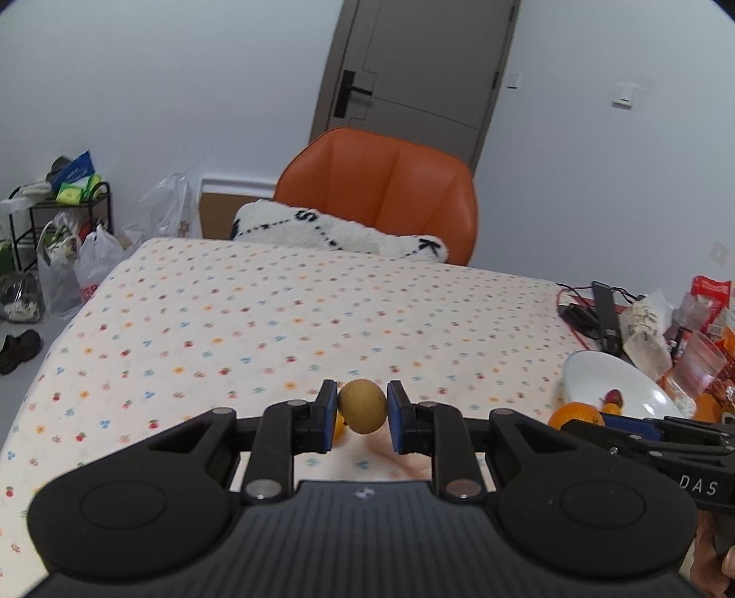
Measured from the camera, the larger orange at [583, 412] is 17 cm away.
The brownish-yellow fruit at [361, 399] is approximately 2 cm in width.
